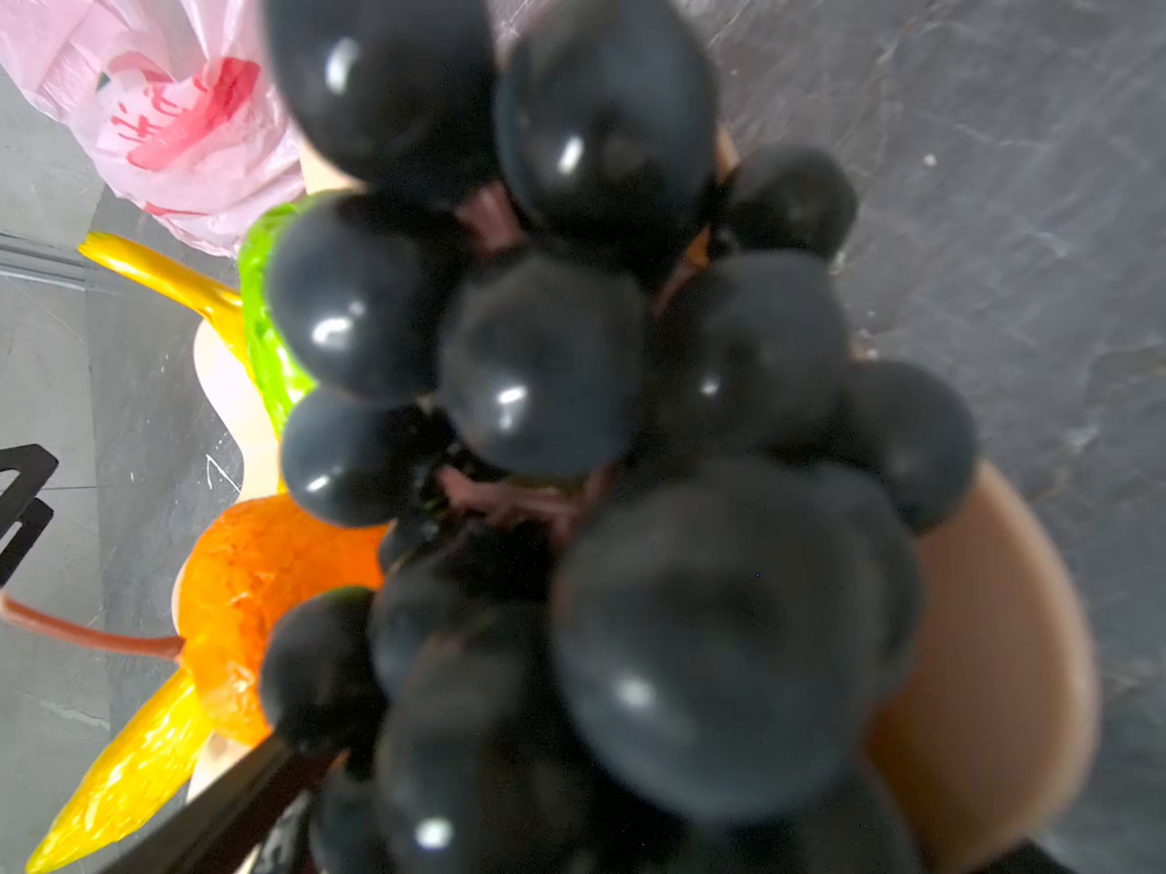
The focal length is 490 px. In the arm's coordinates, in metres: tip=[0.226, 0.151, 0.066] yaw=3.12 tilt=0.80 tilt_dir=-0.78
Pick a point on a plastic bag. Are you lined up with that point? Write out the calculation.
Plastic bag: at (151, 101)
Where the gripper would land if it went straight down: (702, 633)
Gap right in the picture ≈ -0.137 m
Gap up in the picture ≈ 0.152 m
Picture right, in the arm's axes = (cos(yaw), sin(yaw)) = (cos(3.12), sin(3.12)) = (-1.000, 0.022)
Picture up, in the arm's axes = (-sin(yaw), cos(yaw)) = (-0.022, -1.000)
Move = gap right × picture right + gap up × picture up = -0.137 × (-1.000, 0.022) + 0.152 × (-0.022, -1.000) = (0.134, -0.155) m
Goal = tip + move = (0.226, 0.151) + (0.134, -0.155) = (0.360, -0.004) m
Length of the move = √(0.134² + (-0.155)²) = 0.205 m
Lined up (within 0.02 m)? 0.205 ≥ 0.02, so no
